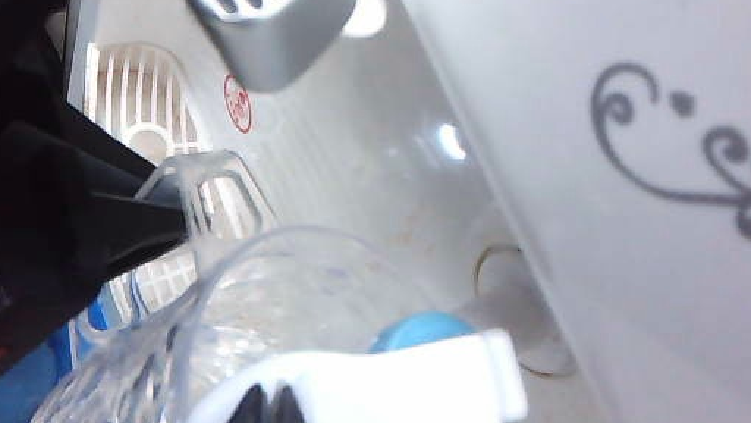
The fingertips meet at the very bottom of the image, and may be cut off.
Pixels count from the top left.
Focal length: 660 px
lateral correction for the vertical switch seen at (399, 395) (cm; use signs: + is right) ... 2.0
